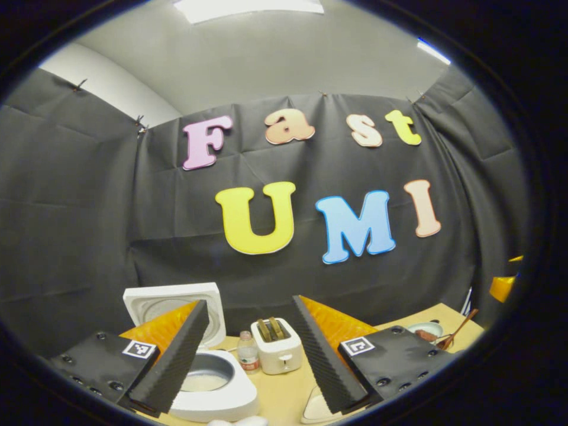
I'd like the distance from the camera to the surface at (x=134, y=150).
0.841 metres
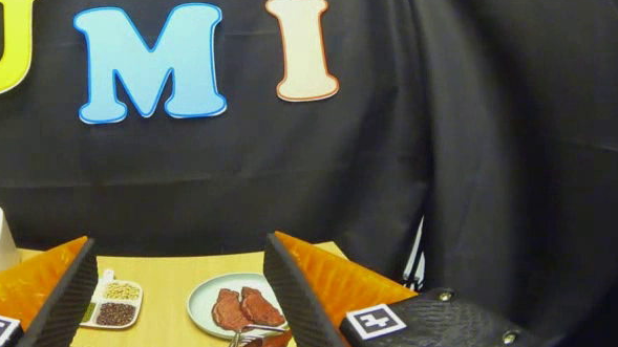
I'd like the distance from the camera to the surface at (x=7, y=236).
0.460 metres
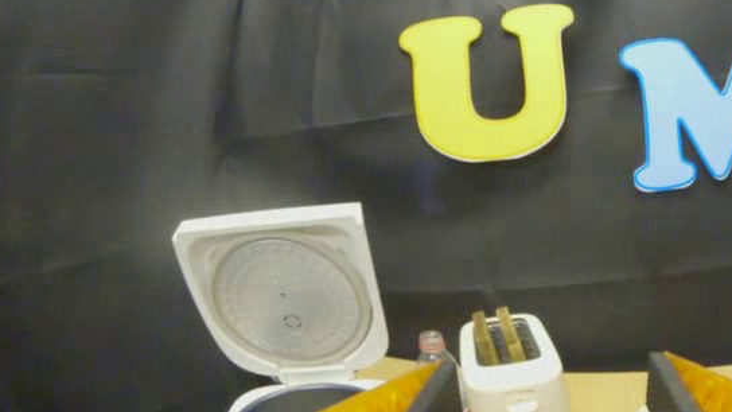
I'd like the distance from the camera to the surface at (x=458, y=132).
0.830 metres
